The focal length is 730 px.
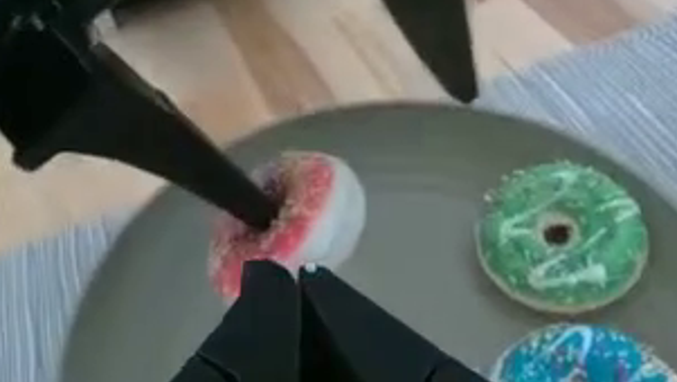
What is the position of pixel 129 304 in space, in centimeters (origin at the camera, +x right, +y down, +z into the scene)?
(-7.1, 3.8, 24.0)

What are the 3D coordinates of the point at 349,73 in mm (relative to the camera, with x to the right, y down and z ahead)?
(4, -54, 333)

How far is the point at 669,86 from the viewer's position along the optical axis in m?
0.306

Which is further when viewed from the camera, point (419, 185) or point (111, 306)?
point (419, 185)

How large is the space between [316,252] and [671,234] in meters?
0.120

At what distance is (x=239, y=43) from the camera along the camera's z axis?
0.355 m

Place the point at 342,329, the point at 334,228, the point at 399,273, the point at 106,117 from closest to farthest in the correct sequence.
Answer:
the point at 342,329, the point at 106,117, the point at 334,228, the point at 399,273

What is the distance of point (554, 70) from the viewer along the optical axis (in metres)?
0.319

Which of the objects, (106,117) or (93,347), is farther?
(93,347)

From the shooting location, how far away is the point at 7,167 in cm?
31.6

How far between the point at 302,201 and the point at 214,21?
0.714 feet

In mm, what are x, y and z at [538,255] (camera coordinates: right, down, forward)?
(59, 19, 233)

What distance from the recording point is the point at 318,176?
18.5cm

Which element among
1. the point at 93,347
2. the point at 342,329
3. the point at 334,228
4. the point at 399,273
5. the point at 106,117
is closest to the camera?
the point at 342,329

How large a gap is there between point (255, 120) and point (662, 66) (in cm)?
16.7

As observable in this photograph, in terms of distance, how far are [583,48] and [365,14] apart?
10.0 centimetres

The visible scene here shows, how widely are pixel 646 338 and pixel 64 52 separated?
182mm

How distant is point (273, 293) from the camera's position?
9.5 centimetres

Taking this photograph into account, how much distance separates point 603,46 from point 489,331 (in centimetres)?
15.3

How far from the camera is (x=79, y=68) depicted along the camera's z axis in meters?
0.142

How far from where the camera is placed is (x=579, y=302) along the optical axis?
0.747 feet

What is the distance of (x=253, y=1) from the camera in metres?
0.379

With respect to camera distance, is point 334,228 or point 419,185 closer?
point 334,228
